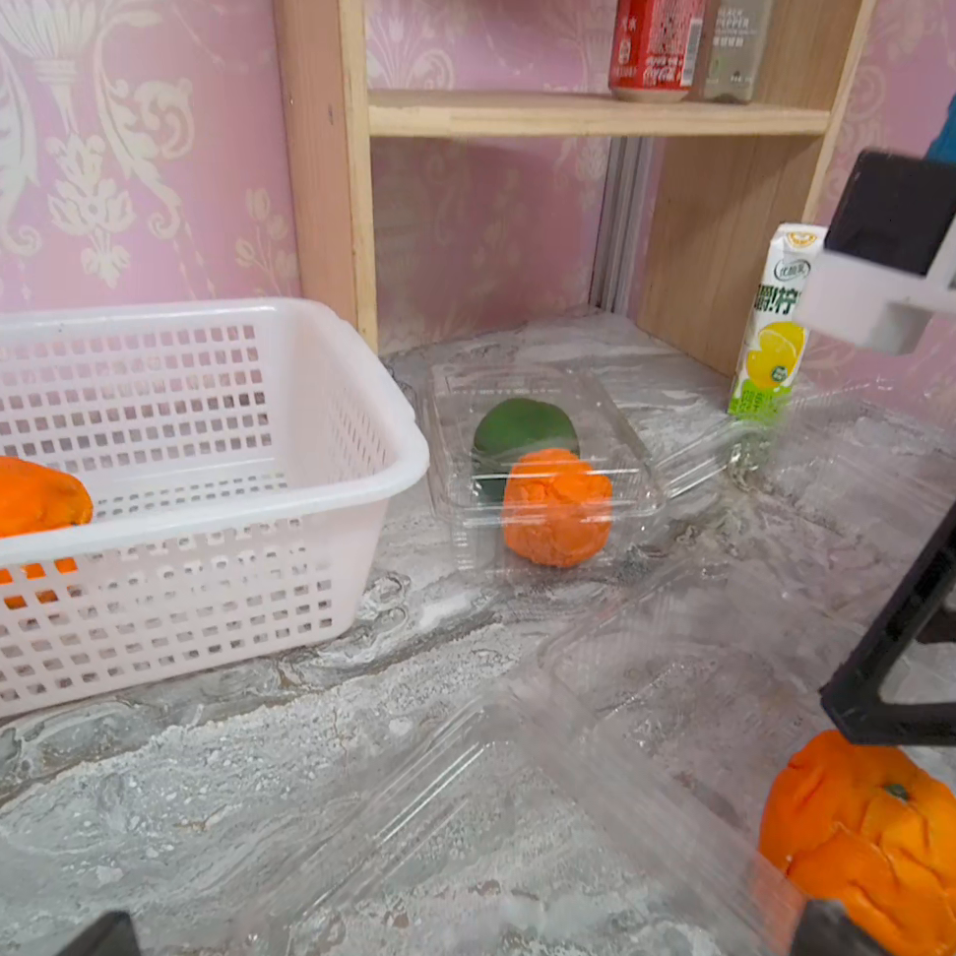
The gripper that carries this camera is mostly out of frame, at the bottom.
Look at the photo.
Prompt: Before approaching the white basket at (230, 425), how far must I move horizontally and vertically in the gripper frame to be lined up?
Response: left by 16.9 cm, then down by 4.5 cm

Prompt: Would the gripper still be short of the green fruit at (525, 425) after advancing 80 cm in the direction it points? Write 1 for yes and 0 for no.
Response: 0

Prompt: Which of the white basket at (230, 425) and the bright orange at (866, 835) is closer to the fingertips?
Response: the bright orange

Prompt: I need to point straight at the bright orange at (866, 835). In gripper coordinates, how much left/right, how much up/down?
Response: right by 12.1 cm, then down by 7.4 cm

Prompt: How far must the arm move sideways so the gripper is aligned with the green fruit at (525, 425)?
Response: right by 3.7 cm

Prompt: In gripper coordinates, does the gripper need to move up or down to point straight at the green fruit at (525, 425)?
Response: down

